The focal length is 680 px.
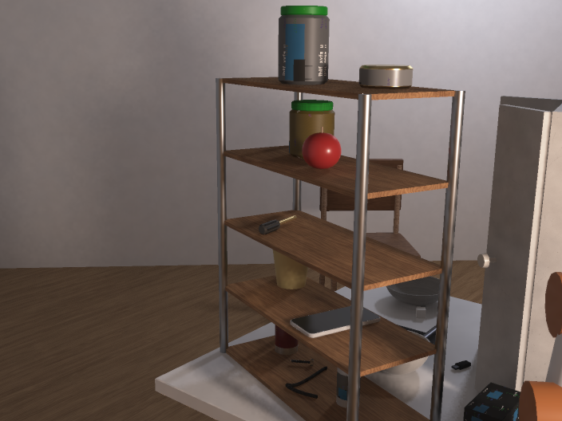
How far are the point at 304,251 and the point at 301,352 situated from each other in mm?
345

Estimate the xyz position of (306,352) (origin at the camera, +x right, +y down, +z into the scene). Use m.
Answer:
(0.054, 0.304, 1.444)

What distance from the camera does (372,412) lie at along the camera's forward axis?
121.3 cm

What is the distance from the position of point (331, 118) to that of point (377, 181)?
24.1cm

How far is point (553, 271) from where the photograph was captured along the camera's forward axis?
111.0 cm

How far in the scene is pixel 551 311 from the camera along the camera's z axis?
0.933 m

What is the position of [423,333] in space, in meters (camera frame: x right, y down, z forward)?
(0.317, 0.274, 1.505)

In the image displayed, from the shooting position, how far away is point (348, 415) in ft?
3.492

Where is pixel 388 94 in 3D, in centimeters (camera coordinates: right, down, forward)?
(15.4, -16.6, 97.1)

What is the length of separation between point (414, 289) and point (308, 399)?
65.0 centimetres

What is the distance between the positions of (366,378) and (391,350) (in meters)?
0.225

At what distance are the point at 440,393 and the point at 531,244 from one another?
0.971 ft

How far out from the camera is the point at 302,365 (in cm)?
138.7

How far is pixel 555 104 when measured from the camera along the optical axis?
4.271 feet

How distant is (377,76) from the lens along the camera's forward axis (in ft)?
3.464

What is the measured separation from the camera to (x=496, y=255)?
1214 millimetres

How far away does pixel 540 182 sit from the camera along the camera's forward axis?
1090mm
